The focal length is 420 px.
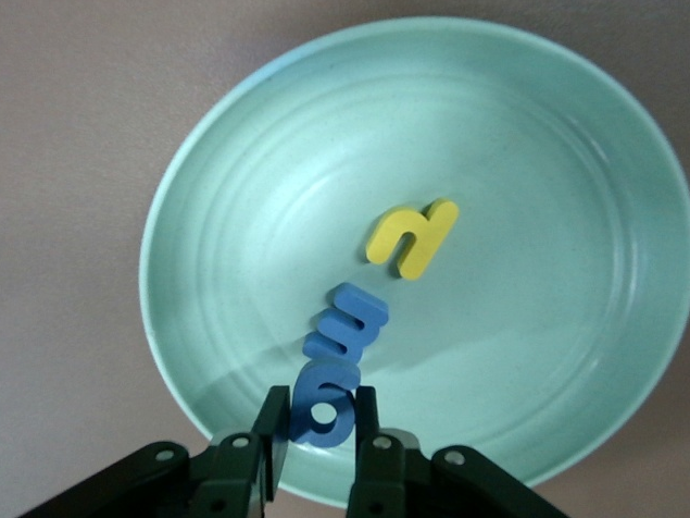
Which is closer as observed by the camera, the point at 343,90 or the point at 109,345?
the point at 343,90

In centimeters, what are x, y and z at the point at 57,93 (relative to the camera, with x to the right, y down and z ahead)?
(-10.5, -6.0, 15.4)

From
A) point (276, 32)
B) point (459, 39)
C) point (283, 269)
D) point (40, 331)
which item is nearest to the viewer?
point (459, 39)

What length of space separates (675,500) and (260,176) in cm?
26.9

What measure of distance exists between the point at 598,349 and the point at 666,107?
9.5 cm

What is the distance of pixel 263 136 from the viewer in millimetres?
146

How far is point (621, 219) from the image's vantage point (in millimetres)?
150

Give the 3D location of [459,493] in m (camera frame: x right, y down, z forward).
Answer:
(0.028, 0.057, 0.100)

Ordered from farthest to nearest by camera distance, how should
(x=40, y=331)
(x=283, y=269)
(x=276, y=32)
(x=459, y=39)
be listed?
(x=40, y=331) > (x=283, y=269) > (x=276, y=32) > (x=459, y=39)

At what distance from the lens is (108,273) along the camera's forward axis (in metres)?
0.180

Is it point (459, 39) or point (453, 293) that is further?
point (453, 293)

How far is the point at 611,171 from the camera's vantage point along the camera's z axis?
0.142 metres

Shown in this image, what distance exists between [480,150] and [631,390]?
0.113 metres

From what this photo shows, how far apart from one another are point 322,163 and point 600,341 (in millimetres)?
133

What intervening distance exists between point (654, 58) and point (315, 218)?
0.430 feet

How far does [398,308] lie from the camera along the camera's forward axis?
17.8 cm

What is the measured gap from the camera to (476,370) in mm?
187

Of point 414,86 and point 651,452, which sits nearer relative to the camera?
point 414,86

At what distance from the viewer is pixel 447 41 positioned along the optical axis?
0.407 ft

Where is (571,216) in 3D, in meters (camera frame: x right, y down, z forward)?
(0.085, -0.016, 0.157)

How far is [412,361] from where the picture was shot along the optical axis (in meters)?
0.187

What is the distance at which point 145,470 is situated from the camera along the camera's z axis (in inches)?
4.01

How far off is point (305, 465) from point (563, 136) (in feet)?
0.572
